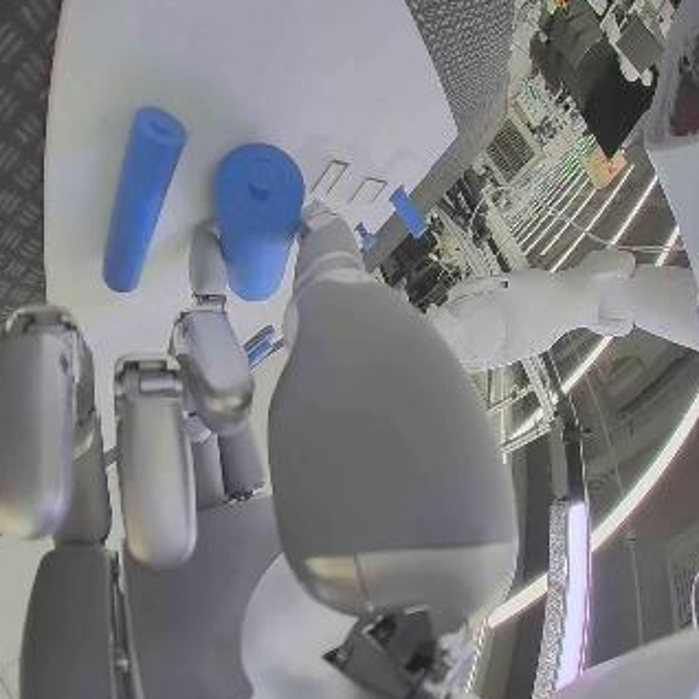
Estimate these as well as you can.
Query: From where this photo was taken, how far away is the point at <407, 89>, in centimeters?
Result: 14.5 centimeters
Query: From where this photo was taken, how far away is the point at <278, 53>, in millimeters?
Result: 69 millimeters
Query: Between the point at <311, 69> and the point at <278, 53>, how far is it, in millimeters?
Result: 18 millimeters
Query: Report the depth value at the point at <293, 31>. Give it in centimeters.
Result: 6.6 centimeters
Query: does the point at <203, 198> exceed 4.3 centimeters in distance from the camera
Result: yes
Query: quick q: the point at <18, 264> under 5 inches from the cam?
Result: yes
